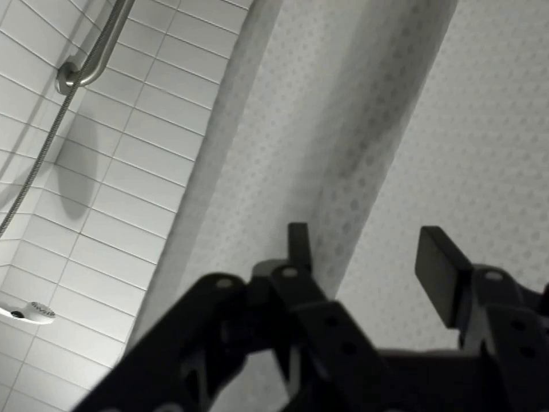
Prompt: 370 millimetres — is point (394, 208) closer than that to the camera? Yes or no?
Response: Yes.

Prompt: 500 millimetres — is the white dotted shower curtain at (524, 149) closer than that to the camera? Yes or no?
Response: Yes.

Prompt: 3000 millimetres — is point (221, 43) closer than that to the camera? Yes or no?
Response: Yes.

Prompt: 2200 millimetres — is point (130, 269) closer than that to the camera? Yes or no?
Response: Yes.

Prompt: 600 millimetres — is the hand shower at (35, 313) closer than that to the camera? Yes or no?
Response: No.

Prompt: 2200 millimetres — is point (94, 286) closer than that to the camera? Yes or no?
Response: Yes.

